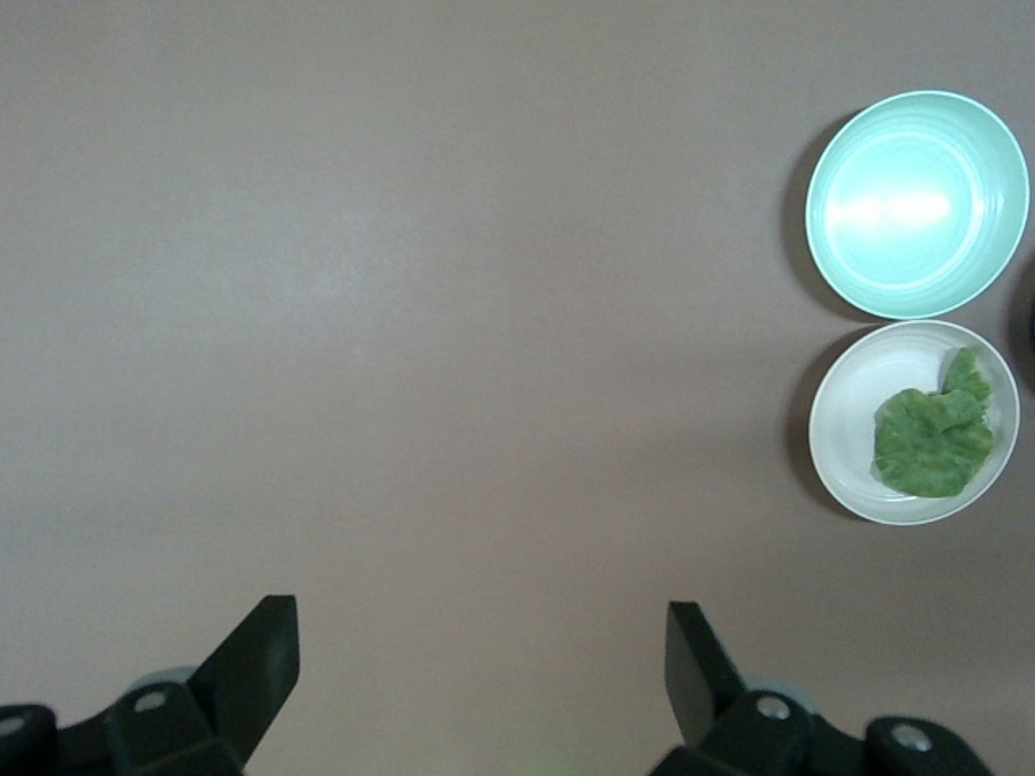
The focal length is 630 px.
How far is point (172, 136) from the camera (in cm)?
57.7
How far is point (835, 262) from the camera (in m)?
0.57
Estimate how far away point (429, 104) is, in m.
0.57
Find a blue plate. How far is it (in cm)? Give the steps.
Pixel: (917, 189)
Edges: (834, 288), (1001, 121)
Apparent span = √((1001 - 834)² + (288 - 121)²) = 236 px
Real span ≈ 20.0 cm
Distance from the camera = focal length × real span / apparent span = 630 × 20.0 / 236 = 53.4 cm
